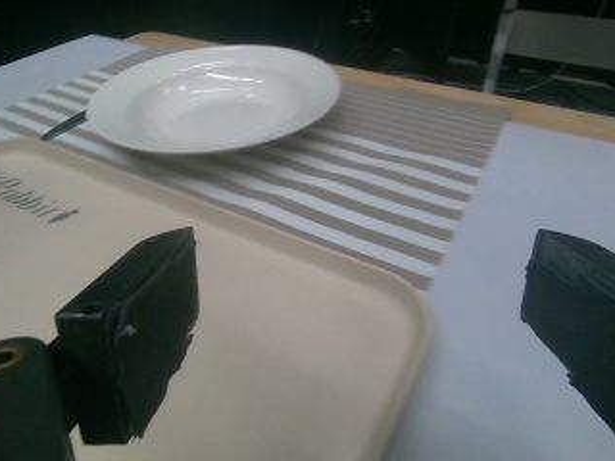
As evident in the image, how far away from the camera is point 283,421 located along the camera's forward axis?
0.181 meters

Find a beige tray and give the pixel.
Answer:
(275,317)

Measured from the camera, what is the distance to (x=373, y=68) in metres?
1.969

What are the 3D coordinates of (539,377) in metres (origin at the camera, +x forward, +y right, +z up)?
(0.192, 0.109, -0.069)

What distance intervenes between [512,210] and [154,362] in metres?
0.269

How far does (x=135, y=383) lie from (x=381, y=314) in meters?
0.168

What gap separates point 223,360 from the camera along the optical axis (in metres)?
0.204

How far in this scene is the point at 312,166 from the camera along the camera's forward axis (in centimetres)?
33.0

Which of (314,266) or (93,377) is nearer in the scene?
(93,377)

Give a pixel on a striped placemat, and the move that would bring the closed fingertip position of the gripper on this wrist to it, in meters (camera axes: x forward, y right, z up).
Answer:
(393, 183), offset (0.196, 0.052, 0.041)

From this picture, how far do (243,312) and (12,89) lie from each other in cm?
42.9

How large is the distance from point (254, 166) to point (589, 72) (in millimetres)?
2005

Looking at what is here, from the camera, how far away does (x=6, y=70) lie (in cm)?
51.1

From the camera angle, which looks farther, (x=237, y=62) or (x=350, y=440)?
(x=237, y=62)

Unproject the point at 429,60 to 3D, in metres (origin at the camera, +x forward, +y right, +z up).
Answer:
(1.710, 0.506, 0.704)

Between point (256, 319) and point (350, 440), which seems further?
point (256, 319)

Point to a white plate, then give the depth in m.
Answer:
(210, 97), 0.414 m

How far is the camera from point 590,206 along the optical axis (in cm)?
28.1

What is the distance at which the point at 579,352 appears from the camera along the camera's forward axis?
7.5 centimetres

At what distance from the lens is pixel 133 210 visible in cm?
29.3
